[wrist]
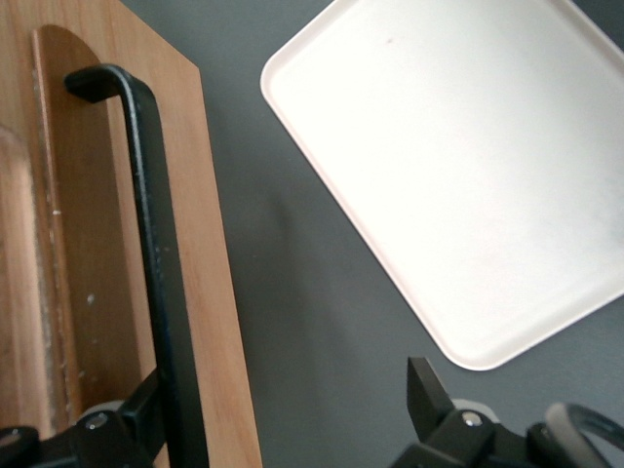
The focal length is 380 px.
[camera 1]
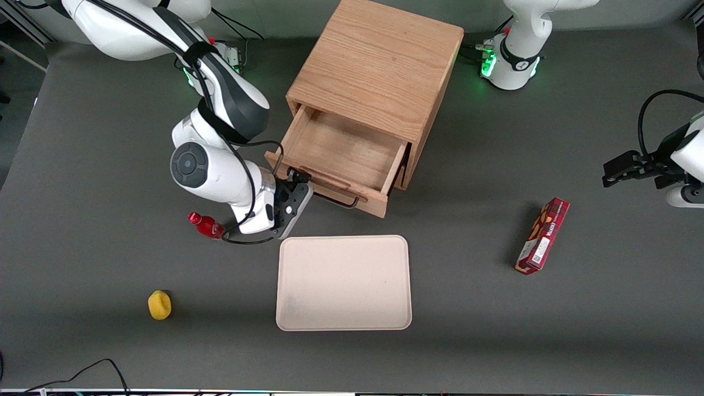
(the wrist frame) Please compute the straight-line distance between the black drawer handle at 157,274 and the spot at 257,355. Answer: 31.4 cm
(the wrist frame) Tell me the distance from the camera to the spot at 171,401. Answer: 12.1 cm
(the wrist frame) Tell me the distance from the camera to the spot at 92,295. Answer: 14.4 cm
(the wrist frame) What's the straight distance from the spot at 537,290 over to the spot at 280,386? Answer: 27.4 cm
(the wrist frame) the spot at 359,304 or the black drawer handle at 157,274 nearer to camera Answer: the black drawer handle at 157,274
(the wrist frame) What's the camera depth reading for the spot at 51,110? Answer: 14.3 cm
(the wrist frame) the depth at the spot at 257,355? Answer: 41.7 cm
